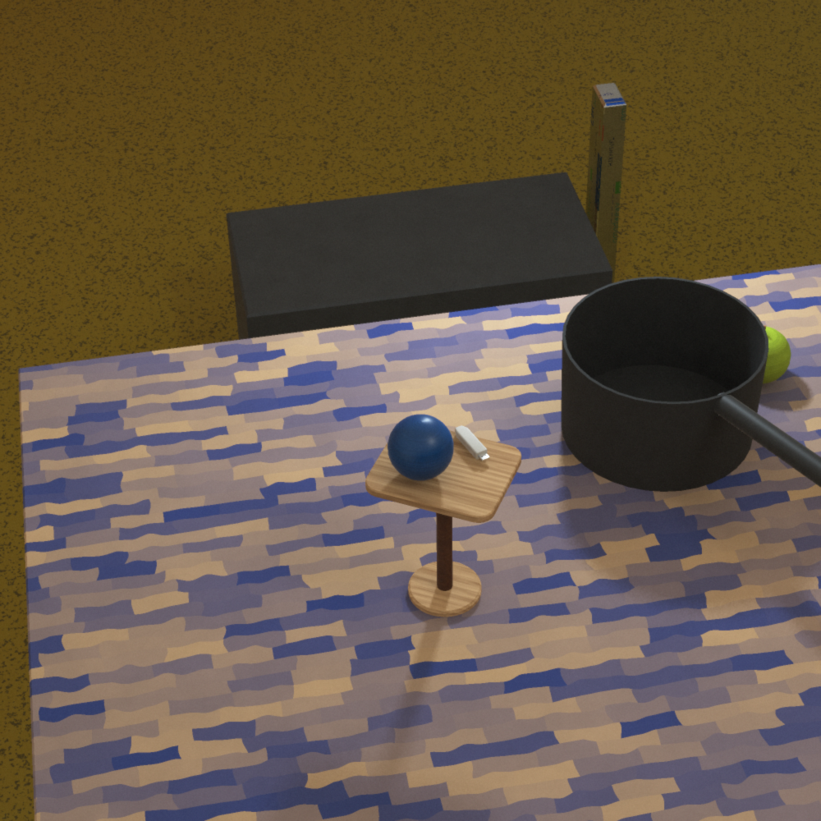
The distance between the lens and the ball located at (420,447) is 1.50 metres.
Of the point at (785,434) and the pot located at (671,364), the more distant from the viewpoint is the pot located at (671,364).
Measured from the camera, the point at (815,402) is 1.84 metres away.
